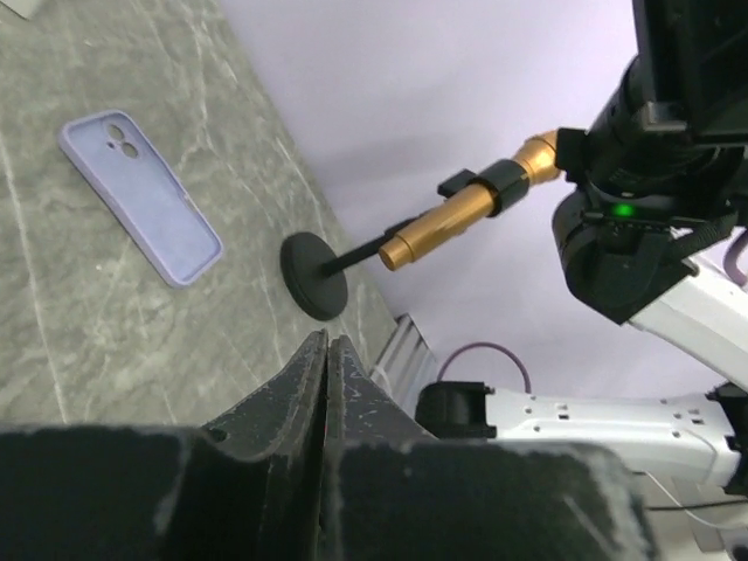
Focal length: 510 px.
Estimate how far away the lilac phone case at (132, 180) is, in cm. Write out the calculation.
True span ≈ 15.4 cm
Opposite edges: (84, 118), (203, 270)
Span in pixels = √((203 - 84)² + (270 - 118)²) = 193 px
Distance = focal length · true span / span in pixels = 510 · 15.4 / 193 = 40.7 cm
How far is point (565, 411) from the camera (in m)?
0.438
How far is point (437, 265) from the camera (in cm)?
73.7
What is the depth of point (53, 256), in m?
0.339
